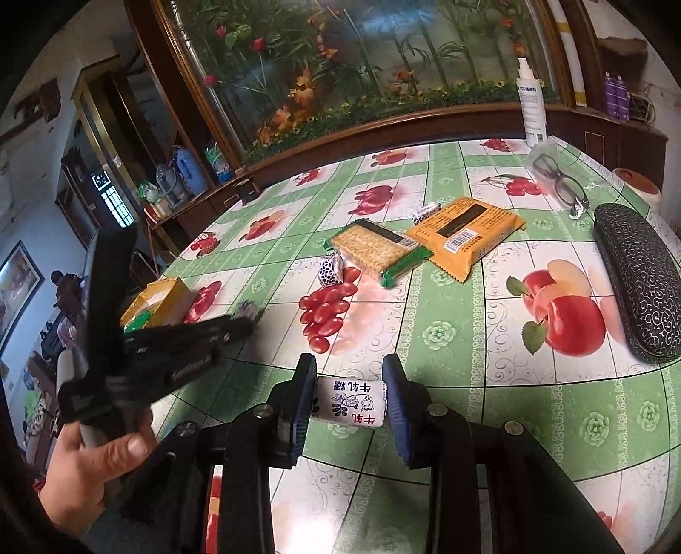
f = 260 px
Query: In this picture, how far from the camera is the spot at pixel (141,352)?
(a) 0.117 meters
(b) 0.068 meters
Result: a
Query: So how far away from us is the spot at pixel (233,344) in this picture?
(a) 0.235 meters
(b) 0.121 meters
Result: a
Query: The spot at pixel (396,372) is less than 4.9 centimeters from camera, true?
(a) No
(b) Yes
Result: a
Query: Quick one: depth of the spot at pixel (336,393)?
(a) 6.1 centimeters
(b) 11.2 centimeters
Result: b
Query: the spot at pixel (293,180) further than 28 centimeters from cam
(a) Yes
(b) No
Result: a
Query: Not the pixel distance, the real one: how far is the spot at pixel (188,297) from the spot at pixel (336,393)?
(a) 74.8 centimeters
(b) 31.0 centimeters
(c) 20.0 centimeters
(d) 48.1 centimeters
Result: b
